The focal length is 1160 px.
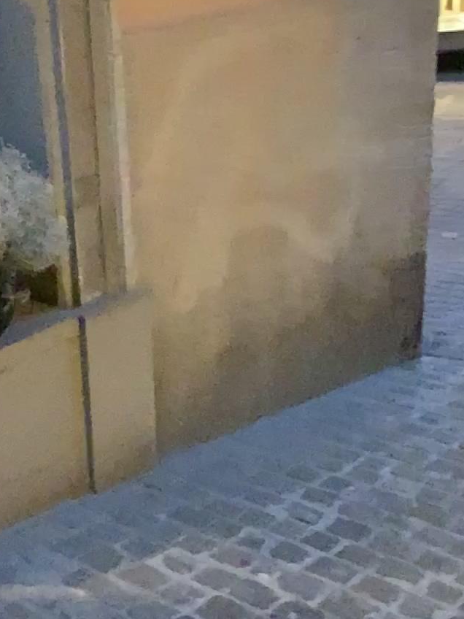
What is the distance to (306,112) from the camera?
3.45 m

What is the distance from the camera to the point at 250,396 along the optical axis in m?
3.55

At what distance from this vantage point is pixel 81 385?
2.91m

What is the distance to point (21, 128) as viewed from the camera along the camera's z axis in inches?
110

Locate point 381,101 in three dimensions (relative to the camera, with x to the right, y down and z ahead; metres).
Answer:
(0.48, -0.67, 3.77)

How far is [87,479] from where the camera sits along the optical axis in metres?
2.99

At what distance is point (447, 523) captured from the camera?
304cm

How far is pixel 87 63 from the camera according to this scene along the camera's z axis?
107 inches

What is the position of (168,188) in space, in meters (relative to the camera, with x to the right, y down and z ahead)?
(-0.17, -0.31, 3.04)

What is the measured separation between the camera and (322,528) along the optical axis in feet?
9.70

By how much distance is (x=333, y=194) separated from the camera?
3666 mm
